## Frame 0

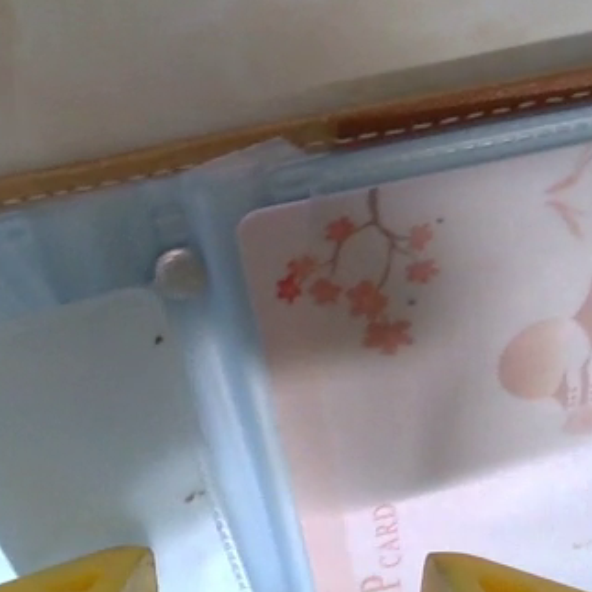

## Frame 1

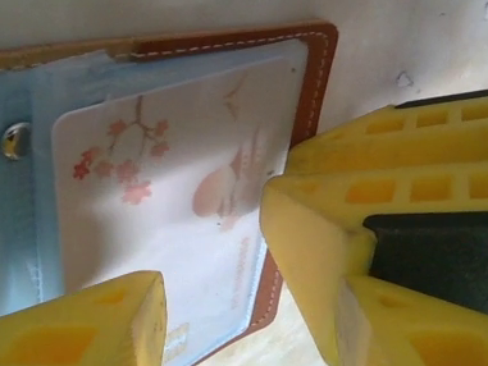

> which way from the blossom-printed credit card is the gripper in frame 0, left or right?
left
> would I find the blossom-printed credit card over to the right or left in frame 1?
left
